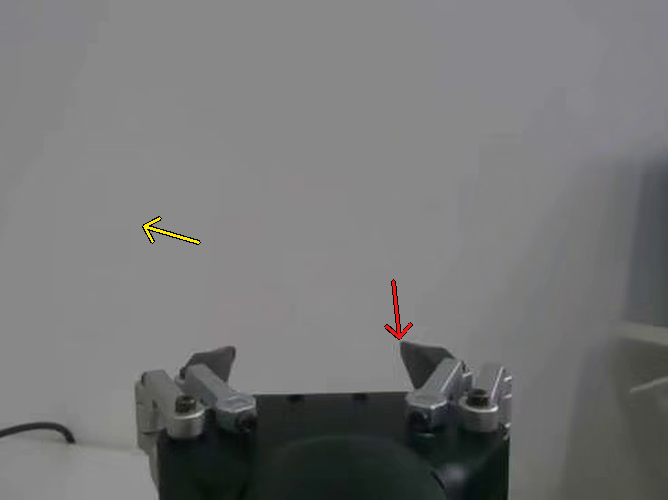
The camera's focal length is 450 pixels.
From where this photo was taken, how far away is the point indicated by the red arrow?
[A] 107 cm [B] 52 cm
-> [B] 52 cm
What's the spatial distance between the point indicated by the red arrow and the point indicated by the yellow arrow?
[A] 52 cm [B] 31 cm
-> [B] 31 cm
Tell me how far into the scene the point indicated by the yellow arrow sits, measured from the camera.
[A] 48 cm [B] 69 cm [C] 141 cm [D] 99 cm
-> [A] 48 cm
